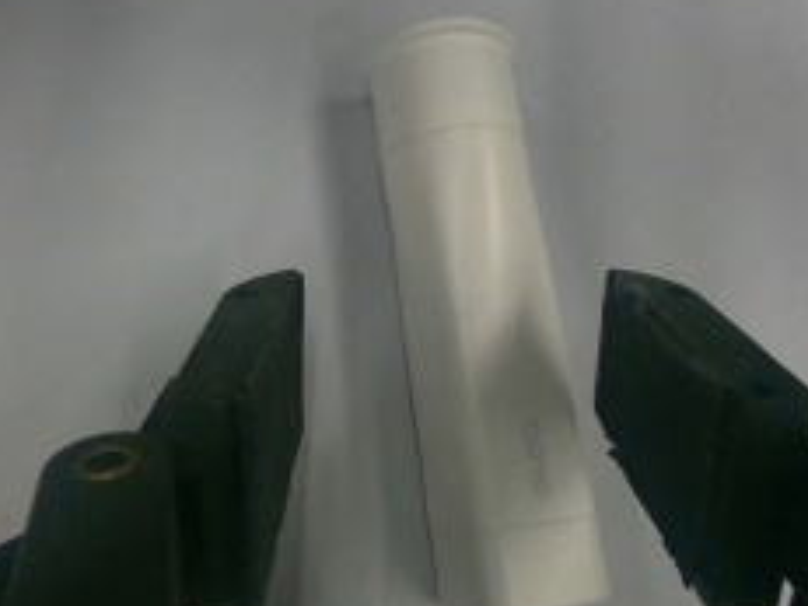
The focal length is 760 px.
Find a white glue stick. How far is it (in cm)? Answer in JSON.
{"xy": [512, 509], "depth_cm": 10.6}
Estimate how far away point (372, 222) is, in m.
0.137
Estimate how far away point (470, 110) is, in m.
0.122
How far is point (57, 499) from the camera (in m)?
0.061
